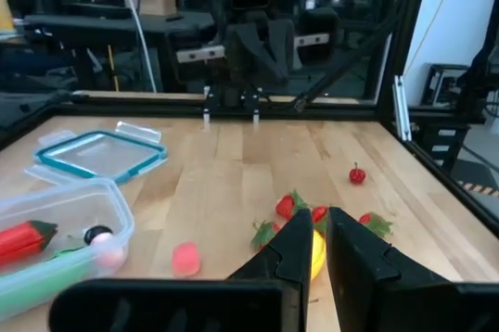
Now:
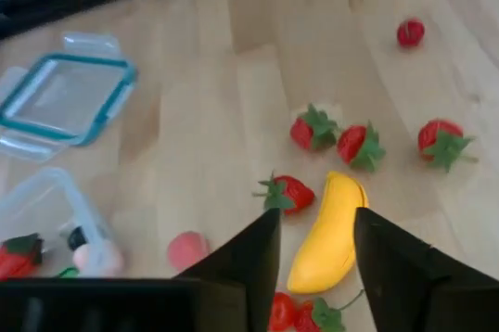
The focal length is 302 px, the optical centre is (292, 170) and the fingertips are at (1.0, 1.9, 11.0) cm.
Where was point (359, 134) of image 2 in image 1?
[324, 210]
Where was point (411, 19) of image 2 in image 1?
[359, 169]
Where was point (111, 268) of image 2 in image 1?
[121, 255]
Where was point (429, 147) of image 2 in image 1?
[366, 224]
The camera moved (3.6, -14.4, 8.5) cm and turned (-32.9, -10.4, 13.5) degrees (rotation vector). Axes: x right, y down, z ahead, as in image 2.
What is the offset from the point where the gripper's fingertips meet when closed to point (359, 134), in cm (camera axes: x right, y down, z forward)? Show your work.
Same point in image 1: (324, 210)
Lens distortion: small
Without the rotation = (324, 210) rotated by (32.9, 10.4, -13.5) degrees = (376, 8)
Disparity in y = 8 - 134 = -126 px
Pixels from centre = 8 - 170 = -162 px
Depth = (focal length * move down - pixels from centre * move ahead) / disparity = (302 * (-14.4) - (-162) * 8.5) / (-126) = (-4348.8 - (-1377)) / (-126) = -2971.8 / (-126) = 23.6 cm
Right of the camera = (x - centre x) * depth / focal length = (359 - 292) * 23.6 / 302 = 5.2 cm
Down from the camera = (y - centre y) * depth / focal length = (134 - 170) * 23.6 / 302 = -2.8 cm
From the fingertips = (right, down, depth) - fingertips = (5.2, -2.8, 23.6) - (1.0, 1.9, 11.0) = (4.2, -4.7, 12.6) cm
Is that point where the fingertips would close? no
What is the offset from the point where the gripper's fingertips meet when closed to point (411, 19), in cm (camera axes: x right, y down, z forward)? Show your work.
Same point in image 1: (359, 169)
Lens distortion: small
Without the rotation = (359, 169) rotated by (32.9, 10.4, -13.5) degrees = (415, -63)
Disparity in y = -63 - 19 = -82 px
Pixels from centre = -63 - 170 = -233 px
Depth = (focal length * move down - pixels from centre * move ahead) / disparity = (302 * (-14.4) - (-233) * 8.5) / (-82) = (-4348.8 - (-1980.5)) / (-82) = -2368.3 / (-82) = 28.9 cm
Right of the camera ≈ 11.6 cm
Down from the camera ≈ -14.6 cm
From the fingertips = (right, down, depth) - fingertips = (11.6, -14.6, 28.9) - (1.0, 1.9, 11.0) = (10.6, -16.5, 17.9) cm
Is that point where the fingertips would close? no
